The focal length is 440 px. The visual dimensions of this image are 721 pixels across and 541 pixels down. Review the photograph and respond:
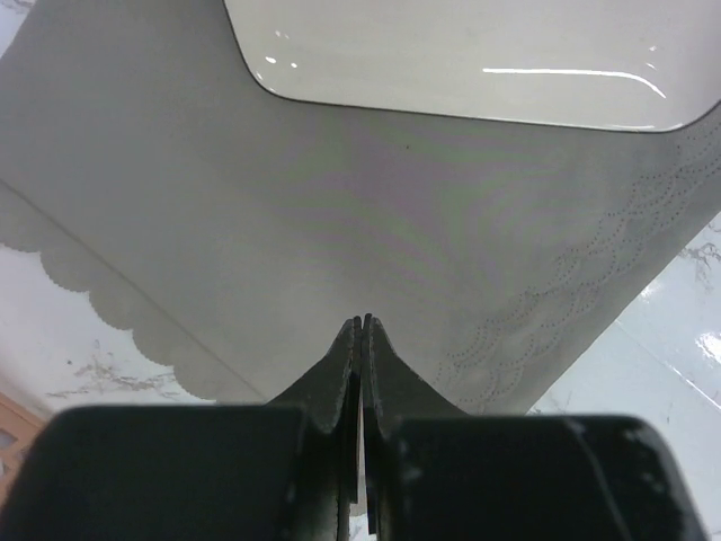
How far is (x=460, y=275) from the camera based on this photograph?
282 millimetres

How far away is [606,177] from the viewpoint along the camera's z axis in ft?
0.871

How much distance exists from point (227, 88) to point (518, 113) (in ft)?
0.566

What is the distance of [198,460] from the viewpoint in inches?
1.27

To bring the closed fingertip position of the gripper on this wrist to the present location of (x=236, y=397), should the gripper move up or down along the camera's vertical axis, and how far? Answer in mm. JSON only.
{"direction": "down", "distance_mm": 69}

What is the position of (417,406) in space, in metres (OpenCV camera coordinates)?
(0.009, 0.024, 0.078)

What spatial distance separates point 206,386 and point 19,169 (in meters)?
0.182

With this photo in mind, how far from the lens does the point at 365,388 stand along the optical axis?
3.46 inches

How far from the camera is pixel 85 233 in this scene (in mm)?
282

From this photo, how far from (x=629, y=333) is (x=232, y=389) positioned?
0.897 ft

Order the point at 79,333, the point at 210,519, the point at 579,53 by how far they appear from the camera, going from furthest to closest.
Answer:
the point at 79,333
the point at 579,53
the point at 210,519

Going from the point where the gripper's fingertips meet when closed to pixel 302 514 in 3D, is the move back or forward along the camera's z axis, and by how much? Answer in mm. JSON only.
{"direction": "back", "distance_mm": 108}

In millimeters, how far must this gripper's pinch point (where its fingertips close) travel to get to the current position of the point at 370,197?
141

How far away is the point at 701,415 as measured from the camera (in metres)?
0.306

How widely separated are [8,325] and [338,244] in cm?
23.8

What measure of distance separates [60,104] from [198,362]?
18.2 centimetres

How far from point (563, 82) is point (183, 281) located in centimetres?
25.9

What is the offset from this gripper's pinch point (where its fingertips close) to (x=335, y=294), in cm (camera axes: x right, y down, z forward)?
(-1.9, -0.4, 13.8)

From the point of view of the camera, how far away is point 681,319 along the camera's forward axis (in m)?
0.292

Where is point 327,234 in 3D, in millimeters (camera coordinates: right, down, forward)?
(-25, -23, 280)

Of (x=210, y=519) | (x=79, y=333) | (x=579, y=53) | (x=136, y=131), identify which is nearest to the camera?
(x=210, y=519)

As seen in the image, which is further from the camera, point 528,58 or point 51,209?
point 51,209

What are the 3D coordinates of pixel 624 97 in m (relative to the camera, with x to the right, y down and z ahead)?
(0.148, -0.100, 0.251)

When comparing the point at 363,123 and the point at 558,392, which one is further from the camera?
the point at 558,392

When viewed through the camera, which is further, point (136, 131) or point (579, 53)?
point (136, 131)

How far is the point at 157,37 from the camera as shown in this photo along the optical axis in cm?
25.7

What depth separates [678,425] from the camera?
308 mm
